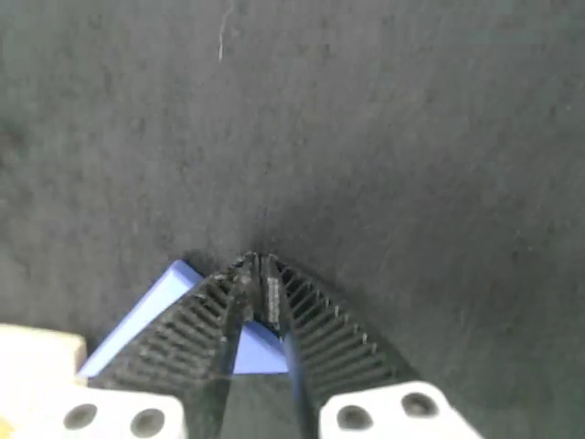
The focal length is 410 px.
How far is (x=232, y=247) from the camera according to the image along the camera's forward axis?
0.12 meters

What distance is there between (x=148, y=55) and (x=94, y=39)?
1.4cm

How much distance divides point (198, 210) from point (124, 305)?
38mm

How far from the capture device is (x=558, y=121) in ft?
0.35

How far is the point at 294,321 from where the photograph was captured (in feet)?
0.32

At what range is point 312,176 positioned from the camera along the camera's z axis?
0.371ft

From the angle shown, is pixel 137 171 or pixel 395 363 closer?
pixel 395 363

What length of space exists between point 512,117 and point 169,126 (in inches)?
3.51

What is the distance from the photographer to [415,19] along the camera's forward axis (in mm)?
101

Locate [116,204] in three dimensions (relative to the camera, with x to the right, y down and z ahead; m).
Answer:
(-0.048, -0.002, 0.117)

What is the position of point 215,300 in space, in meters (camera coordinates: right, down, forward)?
(-0.019, 0.023, 0.108)

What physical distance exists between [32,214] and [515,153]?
0.13 meters

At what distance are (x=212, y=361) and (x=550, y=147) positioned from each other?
0.10 m

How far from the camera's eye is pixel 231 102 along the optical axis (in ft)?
0.35

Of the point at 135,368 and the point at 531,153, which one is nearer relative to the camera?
the point at 135,368

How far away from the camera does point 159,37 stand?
0.338ft

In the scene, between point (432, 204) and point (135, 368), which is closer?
point (135, 368)

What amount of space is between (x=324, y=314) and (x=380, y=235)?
31mm

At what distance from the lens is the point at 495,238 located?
11.8 centimetres

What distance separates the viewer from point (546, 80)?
105mm

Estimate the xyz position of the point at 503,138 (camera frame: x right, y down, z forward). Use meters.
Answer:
(0.057, -0.020, 0.109)
